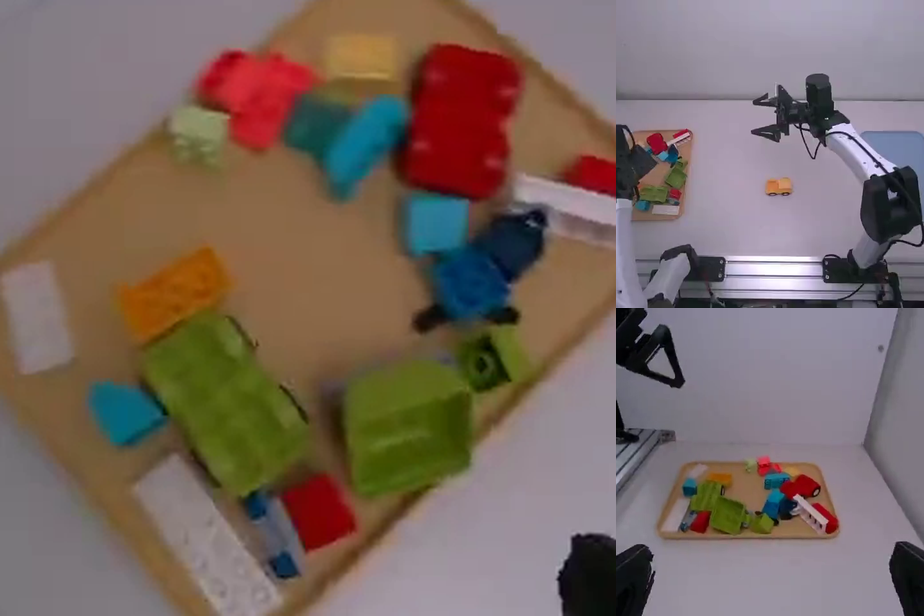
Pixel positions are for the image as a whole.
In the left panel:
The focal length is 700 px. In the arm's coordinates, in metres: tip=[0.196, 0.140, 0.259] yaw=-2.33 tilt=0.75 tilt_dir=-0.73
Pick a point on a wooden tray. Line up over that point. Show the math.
Wooden tray: at (306, 291)
Spot straight below the gripper: (244, 545)
Error right in the picture ≈ 0.038 m
Error up in the picture ≈ 0.143 m
Picture right, in the arm's axes = (cos(yaw), sin(yaw)) = (cos(-2.33), sin(-2.33)) = (-0.688, -0.725)
Picture up, in the arm's axes = (-sin(yaw), cos(yaw)) = (0.725, -0.688)
Move = error right × picture right + error up × picture up = 0.038 × (-0.688, -0.725) + 0.143 × (0.725, -0.688) = (0.078, -0.126) m
New position = tip + move = (0.196, 0.140) + (0.078, -0.126) = (0.274, 0.014) m
Distance to move = √(0.078² + (-0.126)²) = 0.148 m
Lined up before the move (within 0.02 m)? 0.148 ≥ 0.02, so no
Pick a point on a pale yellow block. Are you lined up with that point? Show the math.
Pale yellow block: at (361, 61)
Spot straight below the gripper: (244, 545)
Error right in the picture ≈ 0.075 m
Error up in the picture ≈ 0.287 m
Picture right, in the arm's axes = (cos(yaw), sin(yaw)) = (cos(-2.33), sin(-2.33)) = (-0.688, -0.725)
Picture up, in the arm's axes = (-sin(yaw), cos(yaw)) = (0.725, -0.688)
Move = error right × picture right + error up × picture up = 0.075 × (-0.688, -0.725) + 0.287 × (0.725, -0.688) = (0.156, -0.252) m
New position = tip + move = (0.196, 0.140) + (0.156, -0.252) = (0.352, -0.112) m
Distance to move = √(0.156² + (-0.252)²) = 0.296 m
Lined up (within 0.02 m)? 0.296 ≥ 0.02, so no
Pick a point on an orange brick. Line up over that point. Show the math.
Orange brick: at (172, 291)
Spot straight below the gripper: (244, 545)
Error right in the picture ≈ -0.039 m
Error up in the picture ≈ 0.137 m
Picture right, in the arm's axes = (cos(yaw), sin(yaw)) = (cos(-2.33), sin(-2.33)) = (-0.688, -0.725)
Picture up, in the arm's axes = (-sin(yaw), cos(yaw)) = (0.725, -0.688)
Move = error right × picture right + error up × picture up = -0.039 × (-0.688, -0.725) + 0.137 × (0.725, -0.688) = (0.126, -0.066) m
New position = tip + move = (0.196, 0.140) + (0.126, -0.066) = (0.322, 0.074) m
Distance to move = √(0.126² + (-0.066)²) = 0.142 m
Lined up before the move (within 0.02 m)? 0.142 ≥ 0.02, so no
